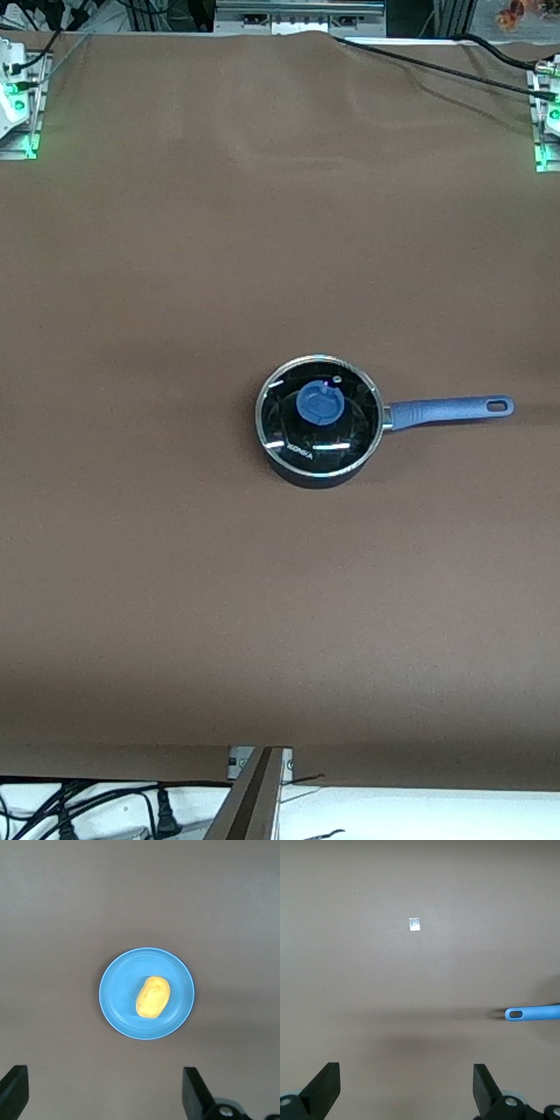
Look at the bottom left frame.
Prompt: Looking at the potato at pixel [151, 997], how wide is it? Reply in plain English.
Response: It's about 5.8cm across.

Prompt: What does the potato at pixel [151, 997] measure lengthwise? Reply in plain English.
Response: I make the potato at pixel [151, 997] about 8.8cm.

